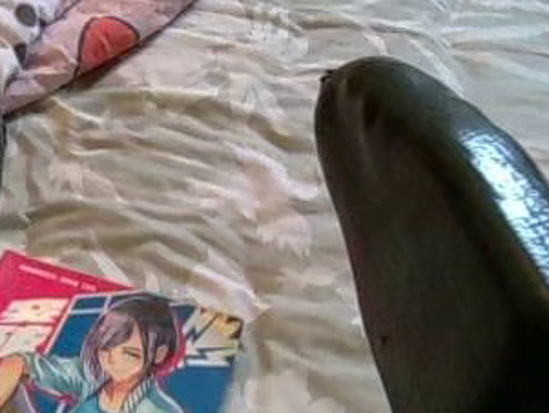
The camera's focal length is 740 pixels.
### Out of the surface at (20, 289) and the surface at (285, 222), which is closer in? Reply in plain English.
the surface at (20, 289)

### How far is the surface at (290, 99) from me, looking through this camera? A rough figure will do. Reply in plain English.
It's about 57 cm away.

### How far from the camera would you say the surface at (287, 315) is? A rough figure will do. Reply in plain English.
I'd say 43 cm.

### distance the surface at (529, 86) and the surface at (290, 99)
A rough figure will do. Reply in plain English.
Close to 21 cm.

